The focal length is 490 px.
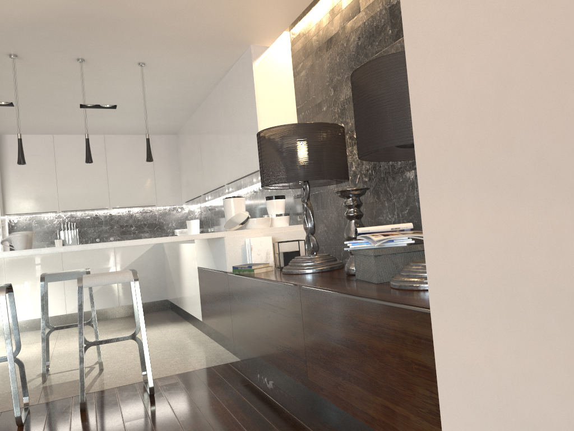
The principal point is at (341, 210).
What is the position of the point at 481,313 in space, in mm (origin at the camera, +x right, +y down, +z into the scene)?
(291, 214, 1022)

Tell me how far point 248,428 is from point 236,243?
166 centimetres

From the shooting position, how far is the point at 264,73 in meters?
4.07

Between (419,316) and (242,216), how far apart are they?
8.69ft

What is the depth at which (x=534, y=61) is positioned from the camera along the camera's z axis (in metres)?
0.88

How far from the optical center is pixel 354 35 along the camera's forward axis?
10.7 feet

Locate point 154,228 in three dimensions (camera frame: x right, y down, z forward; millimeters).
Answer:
(-2791, 262, 7368)

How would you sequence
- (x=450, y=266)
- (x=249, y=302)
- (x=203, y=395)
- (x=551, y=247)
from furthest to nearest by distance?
1. (x=249, y=302)
2. (x=203, y=395)
3. (x=450, y=266)
4. (x=551, y=247)

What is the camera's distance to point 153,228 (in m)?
7.36

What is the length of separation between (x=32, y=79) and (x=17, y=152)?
2475 mm

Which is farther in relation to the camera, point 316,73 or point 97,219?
point 97,219

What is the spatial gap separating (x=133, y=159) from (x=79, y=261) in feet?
5.16

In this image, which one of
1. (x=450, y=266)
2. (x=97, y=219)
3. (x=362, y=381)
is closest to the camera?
(x=450, y=266)

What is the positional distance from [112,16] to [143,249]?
4057 mm

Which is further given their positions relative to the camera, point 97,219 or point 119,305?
point 97,219

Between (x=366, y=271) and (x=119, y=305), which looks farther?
(x=119, y=305)

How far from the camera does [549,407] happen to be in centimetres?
90

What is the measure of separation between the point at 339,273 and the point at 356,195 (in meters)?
0.50

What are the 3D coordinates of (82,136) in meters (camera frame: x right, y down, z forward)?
(-3.52, -1.01, 6.70)

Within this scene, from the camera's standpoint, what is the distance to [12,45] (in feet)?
11.9

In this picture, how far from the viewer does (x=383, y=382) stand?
188cm

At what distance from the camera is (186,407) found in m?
2.87

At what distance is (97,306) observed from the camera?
6.43 meters
